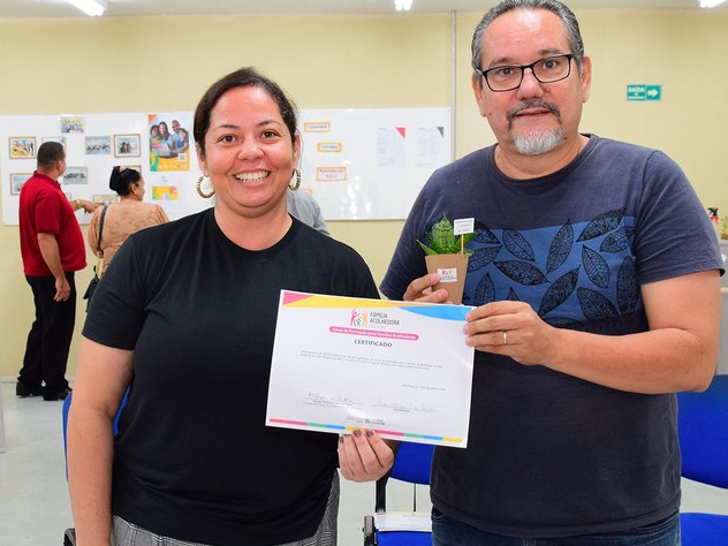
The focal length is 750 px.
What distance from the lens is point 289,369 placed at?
1.29 meters

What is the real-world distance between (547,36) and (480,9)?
531 centimetres

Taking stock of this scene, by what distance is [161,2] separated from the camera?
599 centimetres

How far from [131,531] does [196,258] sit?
500 mm

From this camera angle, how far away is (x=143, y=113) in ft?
21.0

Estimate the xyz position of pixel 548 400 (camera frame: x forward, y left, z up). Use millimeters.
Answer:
(1299, -324, -223)

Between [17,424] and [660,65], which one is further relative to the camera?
[660,65]

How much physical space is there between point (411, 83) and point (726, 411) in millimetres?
4538

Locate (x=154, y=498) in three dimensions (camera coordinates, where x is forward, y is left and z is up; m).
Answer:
(1.32, 0.37, -0.40)

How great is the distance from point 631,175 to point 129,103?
5788mm

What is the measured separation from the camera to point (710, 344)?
4.07ft

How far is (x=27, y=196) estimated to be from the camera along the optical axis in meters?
5.60

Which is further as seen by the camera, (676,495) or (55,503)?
(55,503)

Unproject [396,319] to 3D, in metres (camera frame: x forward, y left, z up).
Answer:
(1.29, -0.06, -0.08)

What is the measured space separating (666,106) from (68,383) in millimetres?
5594

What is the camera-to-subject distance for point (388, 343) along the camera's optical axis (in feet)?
4.24

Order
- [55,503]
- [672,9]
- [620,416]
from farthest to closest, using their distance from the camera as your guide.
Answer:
1. [672,9]
2. [55,503]
3. [620,416]

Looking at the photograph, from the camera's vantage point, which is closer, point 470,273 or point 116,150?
point 470,273

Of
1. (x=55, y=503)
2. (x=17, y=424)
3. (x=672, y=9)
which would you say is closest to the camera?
(x=55, y=503)

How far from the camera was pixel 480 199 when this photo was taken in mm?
1405

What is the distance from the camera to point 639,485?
129 cm

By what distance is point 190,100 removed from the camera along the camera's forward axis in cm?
641

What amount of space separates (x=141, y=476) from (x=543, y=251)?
82cm
